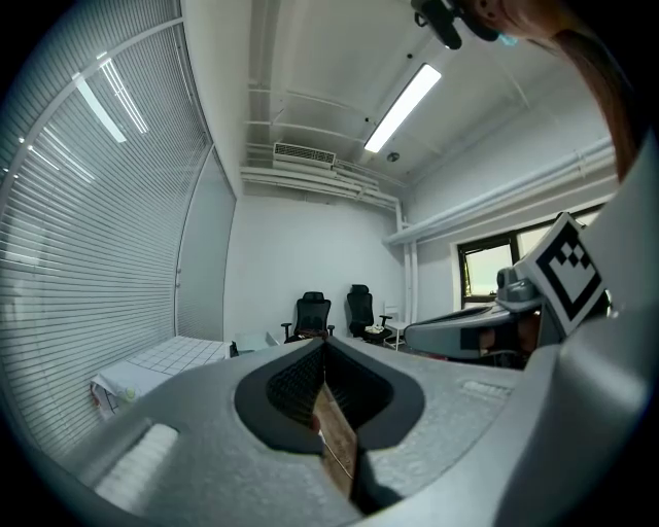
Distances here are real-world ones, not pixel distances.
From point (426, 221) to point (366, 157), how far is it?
1427mm

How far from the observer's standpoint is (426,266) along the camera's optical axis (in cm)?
251.2

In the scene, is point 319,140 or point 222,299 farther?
point 319,140

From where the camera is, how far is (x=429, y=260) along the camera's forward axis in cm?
247.1

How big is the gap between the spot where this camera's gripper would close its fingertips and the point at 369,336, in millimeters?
2209

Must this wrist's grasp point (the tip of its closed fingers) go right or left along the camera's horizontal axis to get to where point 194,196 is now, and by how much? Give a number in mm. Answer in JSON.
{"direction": "left", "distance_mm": 1087}

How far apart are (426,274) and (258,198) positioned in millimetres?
3246

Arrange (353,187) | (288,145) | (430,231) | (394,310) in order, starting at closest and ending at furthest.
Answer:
(288,145) < (430,231) < (353,187) < (394,310)

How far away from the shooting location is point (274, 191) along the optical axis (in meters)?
2.594

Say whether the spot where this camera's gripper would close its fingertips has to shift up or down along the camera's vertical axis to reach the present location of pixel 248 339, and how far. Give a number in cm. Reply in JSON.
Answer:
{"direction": "down", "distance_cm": 30.6}

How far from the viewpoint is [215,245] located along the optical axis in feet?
5.156

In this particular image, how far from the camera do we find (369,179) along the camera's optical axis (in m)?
2.556

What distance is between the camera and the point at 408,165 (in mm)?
2492

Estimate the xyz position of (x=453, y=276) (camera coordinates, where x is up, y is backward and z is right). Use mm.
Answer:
(-255, -2075, 2005)

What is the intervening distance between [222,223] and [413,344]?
2.190 metres

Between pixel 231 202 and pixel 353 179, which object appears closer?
pixel 231 202

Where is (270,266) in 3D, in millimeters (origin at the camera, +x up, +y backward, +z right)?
(-89, -2349, -886)

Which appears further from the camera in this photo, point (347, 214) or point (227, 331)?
point (347, 214)

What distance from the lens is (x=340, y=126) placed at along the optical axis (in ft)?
6.413

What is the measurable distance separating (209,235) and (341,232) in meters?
2.058

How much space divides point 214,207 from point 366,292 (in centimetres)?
251.0

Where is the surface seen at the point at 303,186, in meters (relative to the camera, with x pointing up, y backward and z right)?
(1.206, -2.398, -0.390)

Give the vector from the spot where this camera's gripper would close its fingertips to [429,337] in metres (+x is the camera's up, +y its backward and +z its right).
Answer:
(-0.016, -0.009, 0.085)

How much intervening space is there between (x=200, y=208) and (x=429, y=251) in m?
3.273

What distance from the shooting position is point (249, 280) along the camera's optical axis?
2215 mm

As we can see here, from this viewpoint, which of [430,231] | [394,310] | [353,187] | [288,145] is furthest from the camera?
[394,310]

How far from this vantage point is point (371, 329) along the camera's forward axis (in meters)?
2.153
